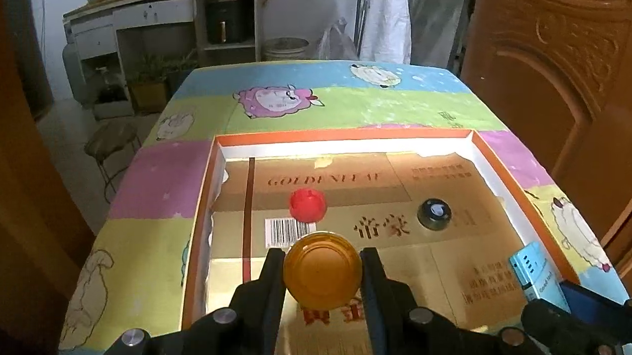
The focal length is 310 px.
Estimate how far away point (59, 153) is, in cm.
135.2
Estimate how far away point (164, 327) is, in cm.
17.9
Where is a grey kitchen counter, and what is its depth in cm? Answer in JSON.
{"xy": [161, 11], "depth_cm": 127.1}
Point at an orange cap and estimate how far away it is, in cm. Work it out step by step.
Location: (322, 274)
Edges: (317, 232), (328, 311)
Size in the image = sqrt((328 - 317)^2 + (311 - 232)^2) = 80 px
Physical size ≈ 3.0 cm
Depth = focal length * physical size / size in the image = 310 * 3.0 / 80 = 11.6 cm
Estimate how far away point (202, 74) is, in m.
0.530
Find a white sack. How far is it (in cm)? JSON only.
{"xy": [390, 11], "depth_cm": 123.2}
